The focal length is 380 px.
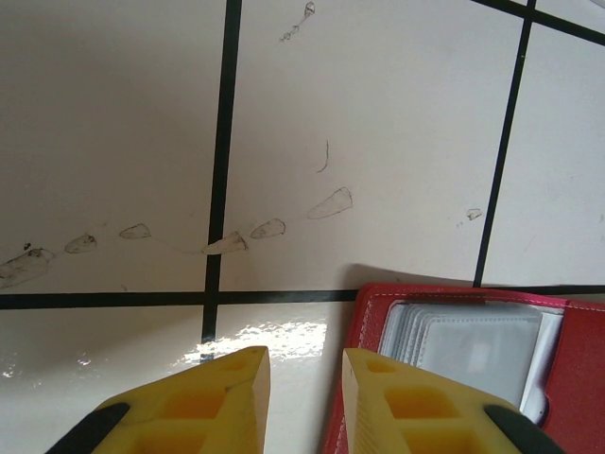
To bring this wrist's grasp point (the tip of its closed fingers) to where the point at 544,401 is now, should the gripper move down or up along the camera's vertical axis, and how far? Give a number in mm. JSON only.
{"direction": "down", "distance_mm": 41}

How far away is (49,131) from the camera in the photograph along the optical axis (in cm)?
8.6

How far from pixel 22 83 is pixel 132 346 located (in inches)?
2.74

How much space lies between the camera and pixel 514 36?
0.13 metres

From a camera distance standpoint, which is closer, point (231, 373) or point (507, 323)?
point (231, 373)

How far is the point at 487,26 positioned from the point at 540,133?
0.149 feet

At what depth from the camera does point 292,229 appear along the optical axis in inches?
4.41

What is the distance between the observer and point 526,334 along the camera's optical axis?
0.457ft

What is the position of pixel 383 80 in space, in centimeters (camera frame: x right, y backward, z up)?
(2.5, -11.3, 4.5)

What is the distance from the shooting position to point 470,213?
0.14m

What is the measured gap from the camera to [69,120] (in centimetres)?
8.7

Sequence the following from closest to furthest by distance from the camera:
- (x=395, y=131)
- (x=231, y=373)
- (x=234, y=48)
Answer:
(x=231, y=373) → (x=234, y=48) → (x=395, y=131)

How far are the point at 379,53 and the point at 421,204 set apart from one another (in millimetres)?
50

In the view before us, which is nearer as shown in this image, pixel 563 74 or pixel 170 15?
pixel 170 15

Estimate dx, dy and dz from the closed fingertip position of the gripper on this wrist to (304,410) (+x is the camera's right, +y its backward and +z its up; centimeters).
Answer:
(0.0, -3.2, -2.7)

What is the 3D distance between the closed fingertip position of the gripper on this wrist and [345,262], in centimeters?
3.8

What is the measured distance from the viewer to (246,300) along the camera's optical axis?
111 mm

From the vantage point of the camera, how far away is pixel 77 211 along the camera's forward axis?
92 millimetres

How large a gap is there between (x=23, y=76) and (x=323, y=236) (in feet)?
0.28

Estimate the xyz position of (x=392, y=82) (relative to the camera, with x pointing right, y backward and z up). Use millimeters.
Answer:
(28, -114, 45)

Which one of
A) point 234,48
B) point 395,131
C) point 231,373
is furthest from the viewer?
point 395,131

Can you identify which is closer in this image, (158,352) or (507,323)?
(158,352)

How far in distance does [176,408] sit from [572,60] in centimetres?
17.1

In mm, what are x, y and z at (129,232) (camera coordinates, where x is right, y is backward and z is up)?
(-44, -97, -1)

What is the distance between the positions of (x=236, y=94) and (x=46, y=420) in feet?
0.33

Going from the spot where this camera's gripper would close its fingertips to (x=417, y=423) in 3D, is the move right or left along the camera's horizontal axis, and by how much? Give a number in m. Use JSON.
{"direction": "right", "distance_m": 0.017}

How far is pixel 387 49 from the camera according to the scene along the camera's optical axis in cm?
11.1
